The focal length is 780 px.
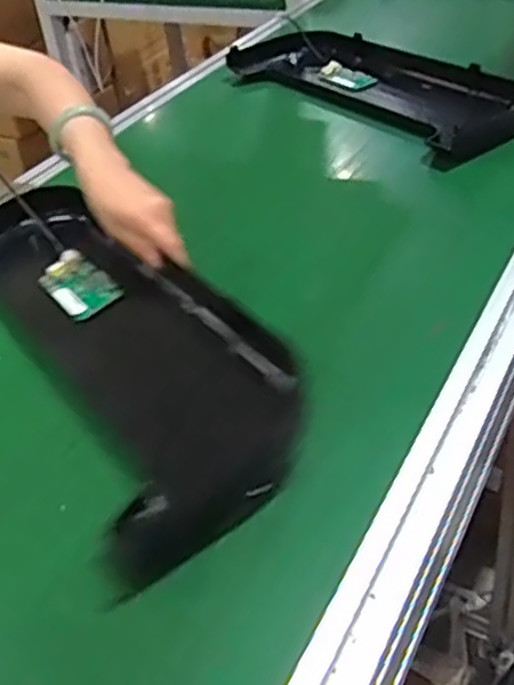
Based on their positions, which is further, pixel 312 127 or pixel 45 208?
pixel 312 127

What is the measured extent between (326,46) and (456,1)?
473mm

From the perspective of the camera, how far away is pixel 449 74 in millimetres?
1083

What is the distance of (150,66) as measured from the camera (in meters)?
2.747

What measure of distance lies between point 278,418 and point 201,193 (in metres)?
0.634

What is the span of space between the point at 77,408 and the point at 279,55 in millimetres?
813

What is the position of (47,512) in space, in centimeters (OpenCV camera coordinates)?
(-15.4, 12.3, 58.6)

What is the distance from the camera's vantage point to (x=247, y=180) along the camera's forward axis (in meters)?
1.122

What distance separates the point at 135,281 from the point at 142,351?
111mm

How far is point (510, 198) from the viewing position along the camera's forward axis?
0.893 metres

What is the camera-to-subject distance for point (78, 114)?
2.692 ft

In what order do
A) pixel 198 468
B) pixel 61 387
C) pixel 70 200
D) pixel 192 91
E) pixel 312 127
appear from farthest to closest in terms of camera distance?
pixel 192 91
pixel 312 127
pixel 70 200
pixel 61 387
pixel 198 468

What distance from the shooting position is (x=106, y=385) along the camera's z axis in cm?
66.1

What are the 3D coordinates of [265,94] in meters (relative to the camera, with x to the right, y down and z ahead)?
(0.014, -0.389, 1.182)

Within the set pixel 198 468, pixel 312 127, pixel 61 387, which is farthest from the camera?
pixel 312 127

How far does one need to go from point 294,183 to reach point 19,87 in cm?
39.2

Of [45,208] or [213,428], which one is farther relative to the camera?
[45,208]

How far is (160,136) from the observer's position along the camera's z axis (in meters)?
1.196

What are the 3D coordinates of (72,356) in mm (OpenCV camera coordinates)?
(-166, 12, 701)

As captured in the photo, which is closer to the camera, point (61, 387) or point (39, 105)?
point (61, 387)

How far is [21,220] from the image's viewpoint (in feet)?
2.764

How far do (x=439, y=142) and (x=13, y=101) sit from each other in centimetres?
52.5

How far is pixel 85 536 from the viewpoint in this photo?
22.29 inches
